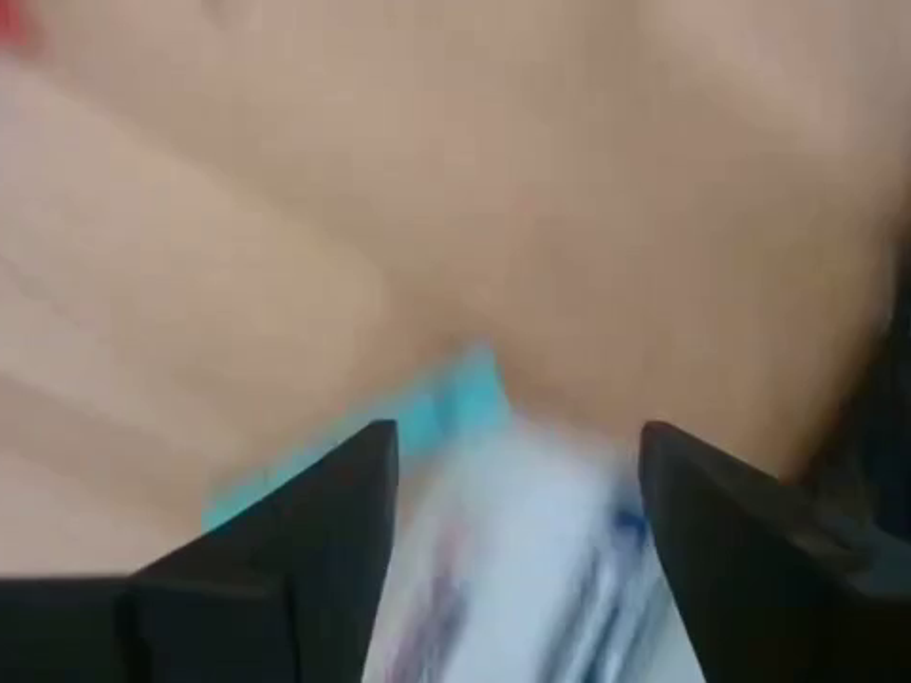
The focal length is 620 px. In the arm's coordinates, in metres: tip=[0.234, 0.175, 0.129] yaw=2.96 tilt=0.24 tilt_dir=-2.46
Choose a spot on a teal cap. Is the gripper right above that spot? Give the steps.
Teal cap: at (467, 395)
Spot straight below the gripper: (444, 324)
Error right in the picture ≈ 0.008 m
Error up in the picture ≈ -0.028 m
Picture right, in the arm's axes = (cos(yaw), sin(yaw)) = (cos(2.96), sin(2.96)) = (-0.984, 0.181)
Picture up, in the arm's axes = (-sin(yaw), cos(yaw)) = (-0.181, -0.984)
Move = error right × picture right + error up × picture up = 0.008 × (-0.984, 0.181) + (-0.028) × (-0.181, -0.984) = (-0.003, 0.029) m
Target = tip + move = (0.234, 0.175) + (-0.003, 0.029) = (0.231, 0.204) m
Distance to move = √((-0.003)² + 0.029²) = 0.029 m
Lined up (within 0.02 m)? 0.029 ≥ 0.02, so no
